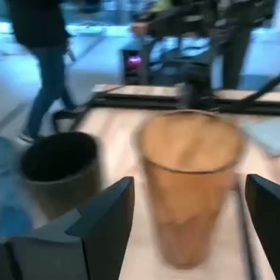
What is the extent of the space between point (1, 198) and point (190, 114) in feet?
0.671

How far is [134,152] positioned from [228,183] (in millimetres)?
480

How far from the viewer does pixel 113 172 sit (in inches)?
24.97

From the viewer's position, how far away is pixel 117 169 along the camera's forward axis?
0.644m

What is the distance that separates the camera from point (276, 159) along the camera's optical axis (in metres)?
0.629

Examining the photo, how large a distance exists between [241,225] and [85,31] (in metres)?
4.729

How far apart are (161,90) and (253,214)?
96.2 cm

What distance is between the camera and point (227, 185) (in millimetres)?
227

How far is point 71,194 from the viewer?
218 millimetres

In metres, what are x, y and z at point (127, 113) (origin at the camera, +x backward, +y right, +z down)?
(-0.887, -0.042, -0.093)

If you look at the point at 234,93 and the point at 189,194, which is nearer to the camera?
the point at 189,194

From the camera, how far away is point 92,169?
0.220 m

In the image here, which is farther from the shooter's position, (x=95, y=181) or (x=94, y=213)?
(x=95, y=181)

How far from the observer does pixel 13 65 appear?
3.724 metres

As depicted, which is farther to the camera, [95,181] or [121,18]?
[121,18]

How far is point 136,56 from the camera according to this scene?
287.1 cm

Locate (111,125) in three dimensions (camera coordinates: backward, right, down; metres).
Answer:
(-0.822, -0.089, -0.046)
